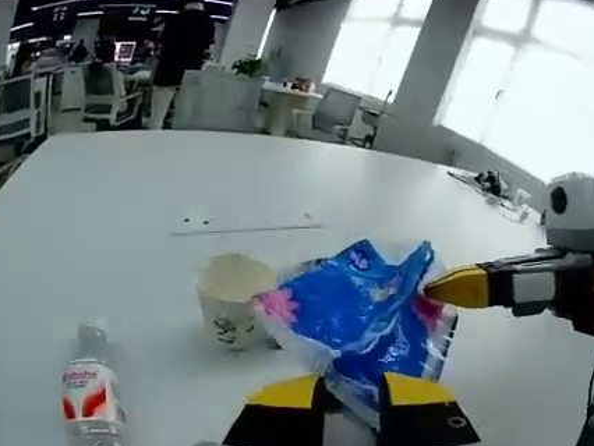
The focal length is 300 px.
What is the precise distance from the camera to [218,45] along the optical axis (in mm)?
4988

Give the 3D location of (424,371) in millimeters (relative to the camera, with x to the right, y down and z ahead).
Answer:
(72, 87, 144)

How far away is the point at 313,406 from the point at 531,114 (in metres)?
2.626

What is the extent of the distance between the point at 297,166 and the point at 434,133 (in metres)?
2.291

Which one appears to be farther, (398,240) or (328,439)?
(398,240)

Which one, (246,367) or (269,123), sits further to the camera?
(269,123)

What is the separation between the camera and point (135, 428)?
178 mm

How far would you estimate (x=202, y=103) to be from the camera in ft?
4.713

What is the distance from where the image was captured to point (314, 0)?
4.602 m

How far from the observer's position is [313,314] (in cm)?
15.3

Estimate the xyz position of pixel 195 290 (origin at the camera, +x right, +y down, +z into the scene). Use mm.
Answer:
(-127, 79, 341)

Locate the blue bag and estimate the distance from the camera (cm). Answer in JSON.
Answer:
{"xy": [364, 312], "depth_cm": 16.4}

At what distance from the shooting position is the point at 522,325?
0.391 metres

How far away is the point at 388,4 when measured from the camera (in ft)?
10.020

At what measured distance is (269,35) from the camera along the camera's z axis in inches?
216.44

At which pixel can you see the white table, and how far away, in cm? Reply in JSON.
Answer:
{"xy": [106, 216], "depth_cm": 42.1}

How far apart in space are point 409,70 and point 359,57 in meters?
1.128

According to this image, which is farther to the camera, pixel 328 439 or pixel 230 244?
pixel 230 244

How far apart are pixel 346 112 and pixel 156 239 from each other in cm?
288.6
